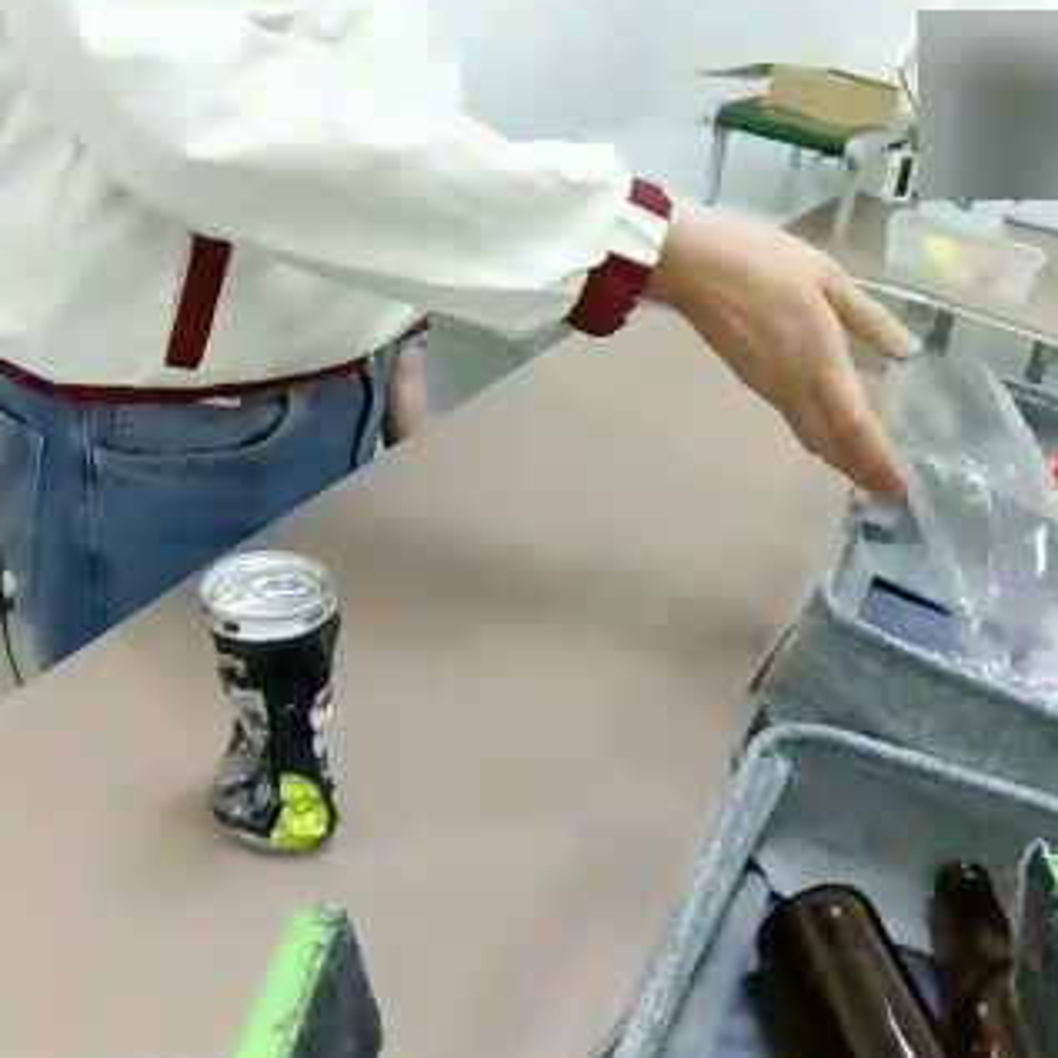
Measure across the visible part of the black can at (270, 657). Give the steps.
Actual size ≈ 13.2 cm
Endpoints: (270, 552), (270, 846)
Apparent size = 846 − 552 = 294 px
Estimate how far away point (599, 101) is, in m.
3.388
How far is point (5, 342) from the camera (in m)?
0.716
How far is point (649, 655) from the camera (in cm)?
71.6
